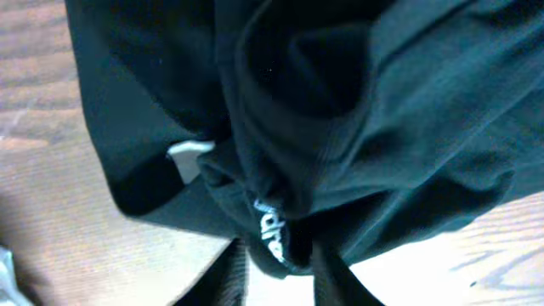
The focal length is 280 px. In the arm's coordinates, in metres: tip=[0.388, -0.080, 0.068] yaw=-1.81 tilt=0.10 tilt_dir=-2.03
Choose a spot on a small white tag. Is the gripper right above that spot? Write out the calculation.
Small white tag: pixel (189, 149)
Where the gripper would land: (260, 150)
Error right in the image ≈ -0.039 m
Error up in the image ≈ 0.005 m
Image right, in the arm's axes = (cos(yaw), sin(yaw)) = (cos(-1.81), sin(-1.81)) = (-0.237, -0.972)
Image up, in the arm's axes = (-sin(yaw), cos(yaw)) = (0.972, -0.237)
Move = error right × image right + error up × image up = -0.039 × (-0.237, -0.972) + 0.005 × (0.972, -0.237) = (0.014, 0.037) m
Goal = tip + move = (0.388, -0.080) + (0.014, 0.037) = (0.402, -0.043) m
Distance to move = √(0.014² + 0.037²) = 0.040 m
Lined up (within 0.02 m)? 0.040 ≥ 0.02, so no
